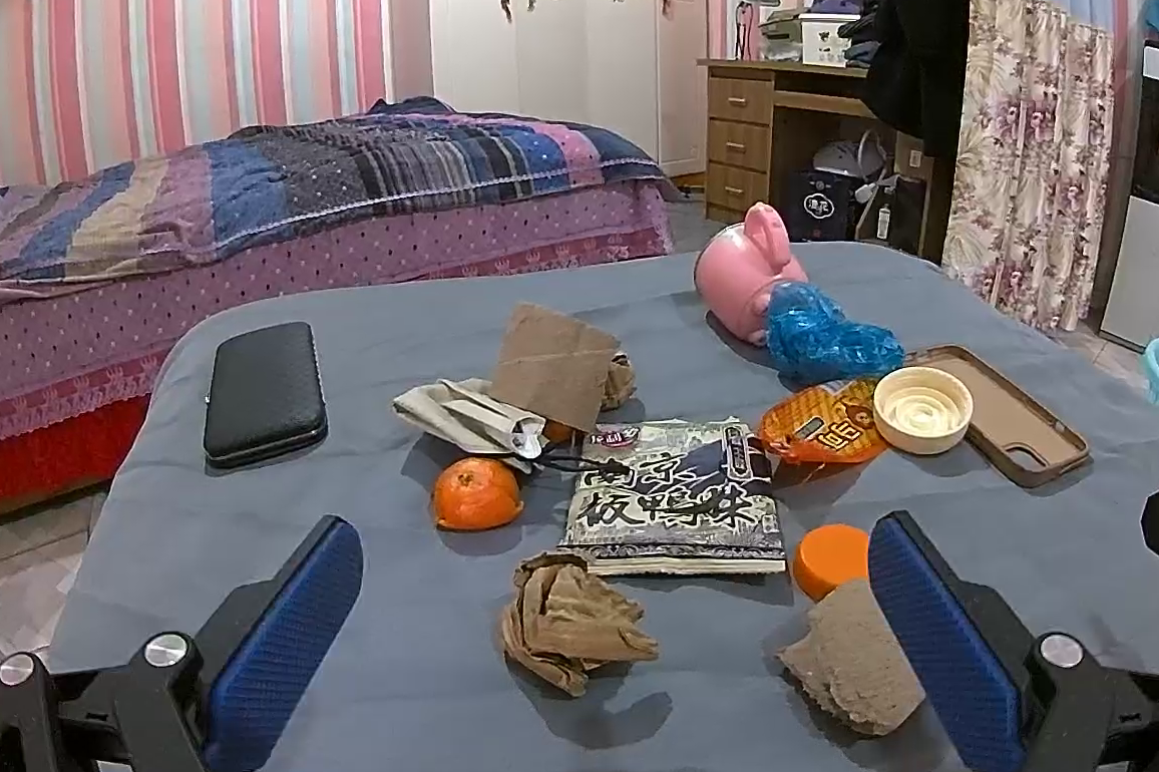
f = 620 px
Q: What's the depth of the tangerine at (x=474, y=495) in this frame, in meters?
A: Maybe 0.276 m.
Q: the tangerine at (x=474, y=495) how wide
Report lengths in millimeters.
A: My estimate is 42 mm.
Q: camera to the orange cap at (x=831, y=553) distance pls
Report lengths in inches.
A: The depth is 9.6 in.
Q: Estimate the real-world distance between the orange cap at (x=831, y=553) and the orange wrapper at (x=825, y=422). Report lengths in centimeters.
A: 11.8 cm or so.
